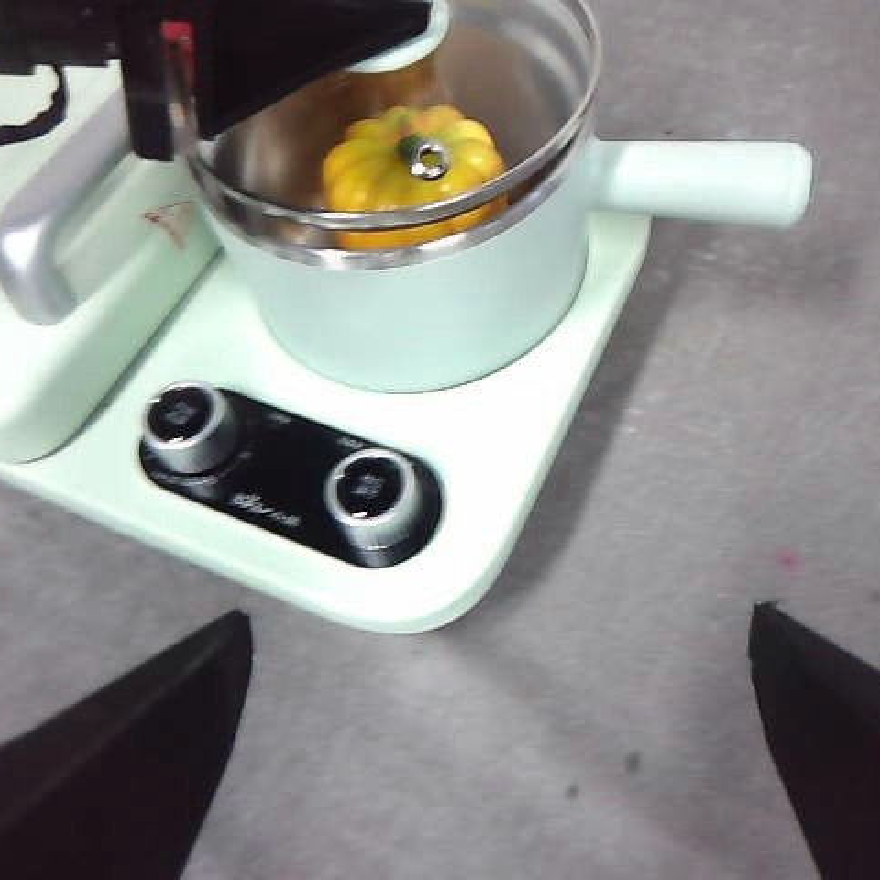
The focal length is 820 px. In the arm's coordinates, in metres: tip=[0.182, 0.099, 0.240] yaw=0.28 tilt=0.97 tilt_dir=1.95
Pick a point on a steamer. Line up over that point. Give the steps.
Steamer: at (428, 303)
Spot straight below the gripper: (575, 854)
Gap right in the picture ≈ -0.041 m
Gap up in the picture ≈ 0.165 m
Picture right, in the arm's axes = (cos(yaw), sin(yaw)) = (cos(0.28), sin(0.28)) = (0.961, 0.276)
Picture up, in the arm's axes = (-sin(yaw), cos(yaw)) = (-0.276, 0.961)
Move = gap right × picture right + gap up × picture up = -0.041 × (0.961, 0.276) + 0.165 × (-0.276, 0.961) = (-0.085, 0.147) m
New position = tip + move = (0.182, 0.099) + (-0.085, 0.147) = (0.097, 0.246) m
Length of the move = √((-0.085)² + 0.147²) = 0.170 m
Already lined up (within 0.02 m)? 0.170 ≥ 0.02, so no
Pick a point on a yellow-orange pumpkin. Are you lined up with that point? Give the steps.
Yellow-orange pumpkin: at (382, 175)
Spot straight below the gripper: (575, 854)
Gap right in the picture ≈ -0.064 m
Gap up in the picture ≈ 0.237 m
Picture right, in the arm's axes = (cos(yaw), sin(yaw)) = (cos(0.28), sin(0.28)) = (0.961, 0.276)
Picture up, in the arm's axes = (-sin(yaw), cos(yaw)) = (-0.276, 0.961)
Move = gap right × picture right + gap up × picture up = -0.064 × (0.961, 0.276) + 0.237 × (-0.276, 0.961) = (-0.127, 0.210) m
New position = tip + move = (0.182, 0.099) + (-0.127, 0.210) = (0.055, 0.309) m
Length of the move = √((-0.127)² + 0.210²) = 0.245 m
Lined up (within 0.02 m)? 0.245 ≥ 0.02, so no
